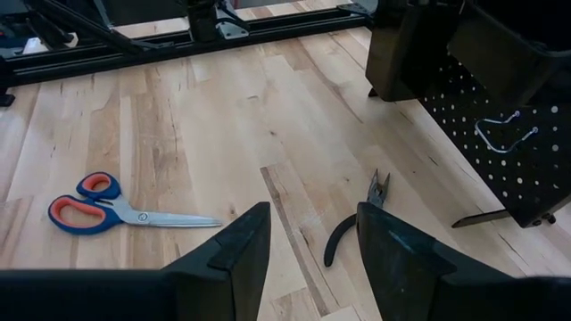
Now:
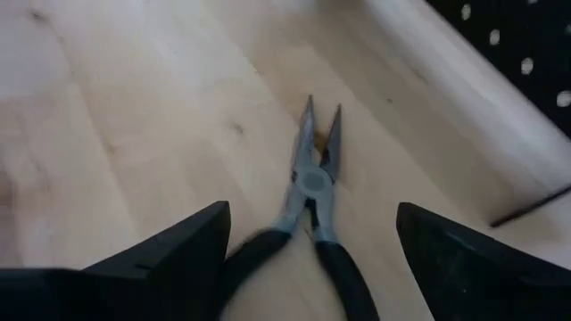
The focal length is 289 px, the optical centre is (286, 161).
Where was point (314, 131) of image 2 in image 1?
[377, 183]
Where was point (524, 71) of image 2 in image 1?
[476, 163]
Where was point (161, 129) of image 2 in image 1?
[319, 178]
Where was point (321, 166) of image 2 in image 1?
[379, 195]
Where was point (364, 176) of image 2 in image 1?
[396, 202]
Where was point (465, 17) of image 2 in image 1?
[453, 135]
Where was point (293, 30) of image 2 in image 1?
[371, 137]
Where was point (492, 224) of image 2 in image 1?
[452, 226]
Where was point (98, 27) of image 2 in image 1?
[293, 136]
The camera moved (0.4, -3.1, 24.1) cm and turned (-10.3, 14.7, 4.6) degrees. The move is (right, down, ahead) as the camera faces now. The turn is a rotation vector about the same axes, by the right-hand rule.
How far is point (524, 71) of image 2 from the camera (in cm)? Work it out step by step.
Match in image 1: (476, 163)
Lens distortion: small
Without the rotation = (476, 163) rotated by (10.3, -14.7, -4.6) degrees = (383, 102)
Parallax in x = 383 − 524 = -141 px
Pixels from centre = 383 − 286 = 97 px
Depth = (focal length × move right − pixels from centre × move ahead) / parallax = (289 × 0.4 − 97 × 24.1) / (-141) = (115.6 − 2337.7) / (-141) = -2222.1 / (-141) = 15.8 cm
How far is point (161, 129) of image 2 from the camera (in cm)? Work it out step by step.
Match in image 1: (319, 178)
Lens distortion: small
Without the rotation = (319, 178) rotated by (10.3, -14.7, -4.6) degrees = (243, 126)
Parallax in x = 243 − 161 = 82 px
Pixels from centre = 243 − 286 = -43 px
Depth = (focal length × move right − pixels from centre × move ahead) / parallax = (289 × 0.4 − (-43) × 24.1) / 82 = (115.6 − (-1036.3)) / 82 = 1151.9 / 82 = 14.0 cm
